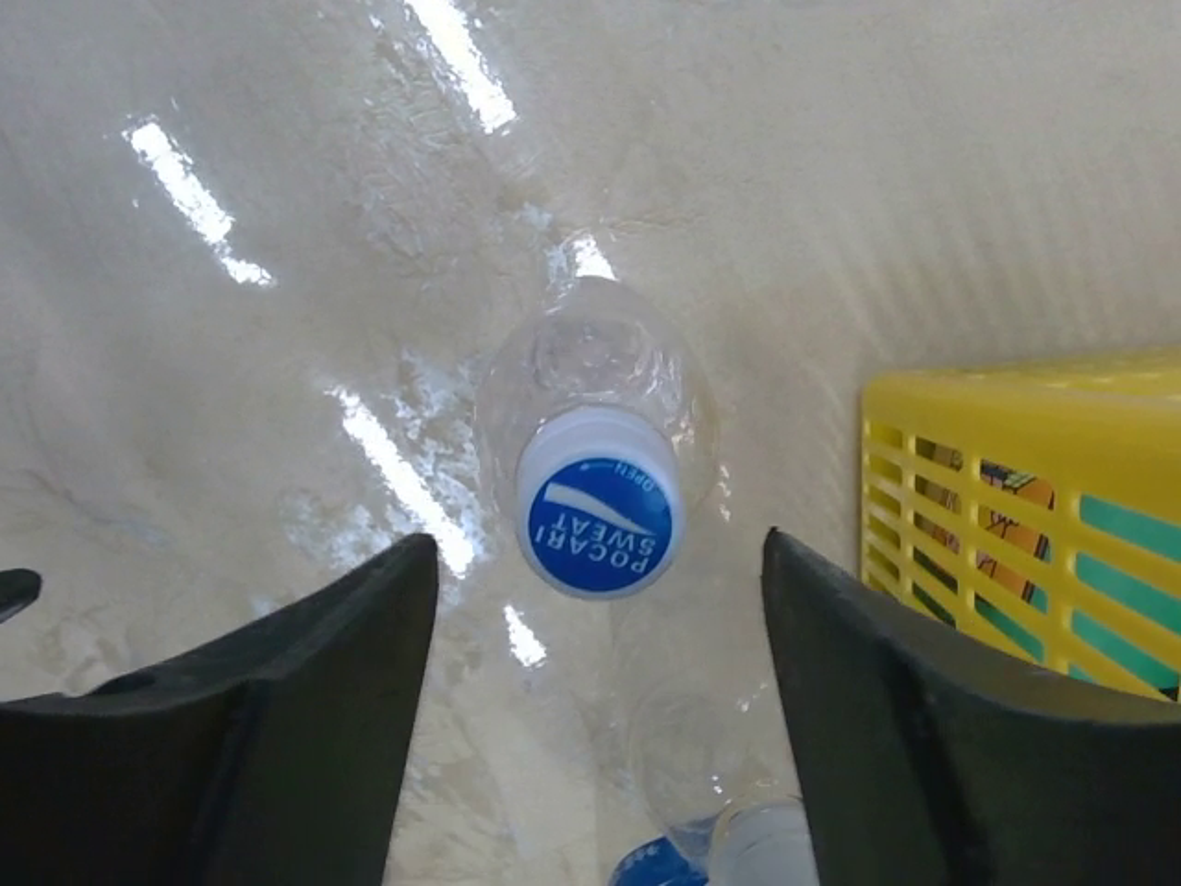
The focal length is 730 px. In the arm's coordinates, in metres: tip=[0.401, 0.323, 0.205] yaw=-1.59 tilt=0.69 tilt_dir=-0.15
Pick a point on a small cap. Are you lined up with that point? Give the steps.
Small cap: at (600, 508)
Where the gripper would land if it went straight down: (587, 505)
Gap right in the picture ≈ 0.004 m
Gap up in the picture ≈ -0.001 m
Picture right, in the arm's axes = (cos(yaw), sin(yaw)) = (cos(-1.59), sin(-1.59)) = (-0.019, -1.000)
Picture up, in the arm's axes = (-sin(yaw), cos(yaw)) = (1.000, -0.019)
Move = gap right × picture right + gap up × picture up = 0.004 × (-0.019, -1.000) + (-0.001) × (1.000, -0.019) = (-0.001, -0.004) m
New position = tip + move = (0.401, 0.323) + (-0.001, -0.004) = (0.400, 0.319) m
Distance to move = √((-0.001)² + (-0.004)²) = 0.004 m
Lined up (within 0.02 m)? 0.004 < 0.02, so yes
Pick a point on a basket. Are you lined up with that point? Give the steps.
Basket: at (1023, 484)
Where the gripper would land if it went straight down: (587, 505)
Gap right in the picture ≈ 0.132 m
Gap up in the picture ≈ -0.003 m
Picture right, in the arm's axes = (cos(yaw), sin(yaw)) = (cos(-1.59), sin(-1.59)) = (-0.019, -1.000)
Picture up, in the arm's axes = (-sin(yaw), cos(yaw)) = (1.000, -0.019)
Move = gap right × picture right + gap up × picture up = 0.132 × (-0.019, -1.000) + (-0.003) × (1.000, -0.019) = (-0.006, -0.132) m
New position = tip + move = (0.401, 0.323) + (-0.006, -0.132) = (0.395, 0.191) m
Distance to move = √((-0.006)² + (-0.132)²) = 0.132 m
Lined up (within 0.02 m)? 0.132 ≥ 0.02, so no
